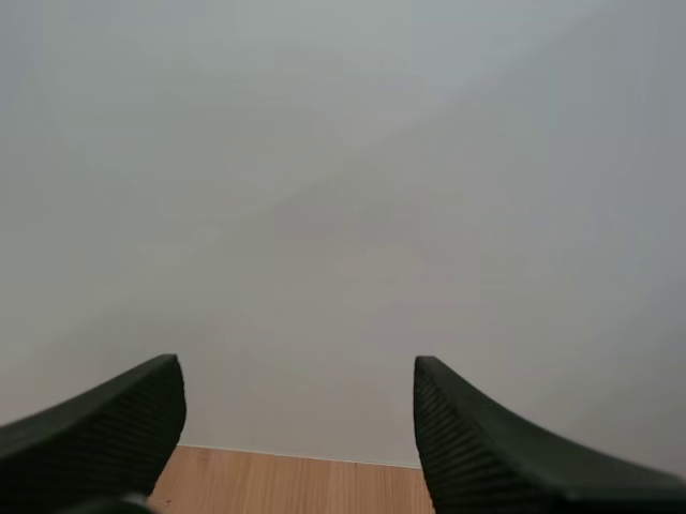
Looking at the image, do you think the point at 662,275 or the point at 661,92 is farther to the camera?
the point at 662,275

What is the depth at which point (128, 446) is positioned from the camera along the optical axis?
0.283 ft

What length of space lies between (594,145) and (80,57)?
0.305 meters

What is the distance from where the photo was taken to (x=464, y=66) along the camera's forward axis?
22.8cm

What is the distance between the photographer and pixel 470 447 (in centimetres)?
7.4

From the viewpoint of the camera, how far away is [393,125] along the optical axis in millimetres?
248

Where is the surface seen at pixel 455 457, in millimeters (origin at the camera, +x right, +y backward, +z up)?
(22, -81, -39)

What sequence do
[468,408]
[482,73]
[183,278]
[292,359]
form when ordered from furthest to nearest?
1. [292,359]
2. [183,278]
3. [482,73]
4. [468,408]

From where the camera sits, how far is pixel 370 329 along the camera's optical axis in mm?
339

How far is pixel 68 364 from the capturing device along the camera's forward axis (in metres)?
0.382

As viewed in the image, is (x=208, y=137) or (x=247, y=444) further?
(x=247, y=444)

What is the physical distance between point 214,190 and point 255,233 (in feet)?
0.134

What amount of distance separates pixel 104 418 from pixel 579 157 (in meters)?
0.274

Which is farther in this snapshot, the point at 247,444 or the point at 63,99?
the point at 247,444

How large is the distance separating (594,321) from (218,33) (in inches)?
12.99

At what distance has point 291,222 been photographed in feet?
0.945

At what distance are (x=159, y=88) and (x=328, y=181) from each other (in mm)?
114

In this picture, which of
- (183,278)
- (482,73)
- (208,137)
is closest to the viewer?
(482,73)

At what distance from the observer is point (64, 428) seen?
0.225ft

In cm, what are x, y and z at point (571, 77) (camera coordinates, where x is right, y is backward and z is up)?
(12.6, -22.8, 10.2)

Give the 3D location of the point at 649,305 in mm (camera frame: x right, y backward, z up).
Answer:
(229, -311, -34)

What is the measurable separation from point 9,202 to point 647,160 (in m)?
0.424

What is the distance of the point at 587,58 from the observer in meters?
0.223
